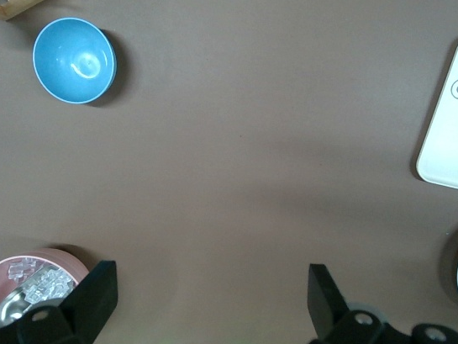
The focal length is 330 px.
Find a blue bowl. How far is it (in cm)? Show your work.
Location: (75, 66)
Edge pixels: (45, 88), (102, 32)
Span in the image = sqrt((102 - 45)**2 + (88 - 32)**2) = 80 px
True span ~ 13.5 cm
Distance = focal length * true span / span in the image = 330 * 13.5 / 80 = 55.7 cm
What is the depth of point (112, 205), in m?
0.626
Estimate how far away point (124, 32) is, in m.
0.566
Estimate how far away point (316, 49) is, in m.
0.563
